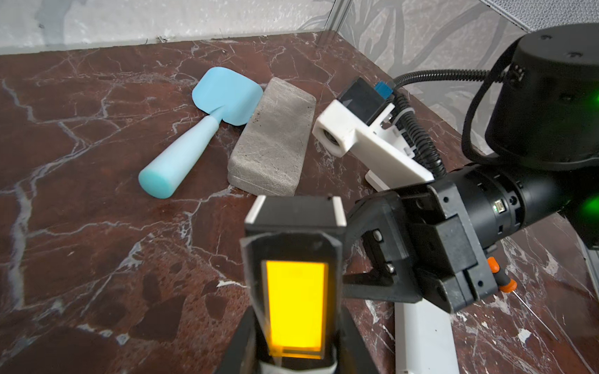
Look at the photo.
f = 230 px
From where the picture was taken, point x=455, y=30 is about 53.3 cm away.
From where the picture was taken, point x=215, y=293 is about 17.2 cm away.
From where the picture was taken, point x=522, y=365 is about 24.3 cm away.
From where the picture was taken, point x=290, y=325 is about 7.3 cm away.
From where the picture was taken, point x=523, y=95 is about 12.9 cm away.
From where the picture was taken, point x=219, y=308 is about 16.8 cm away.
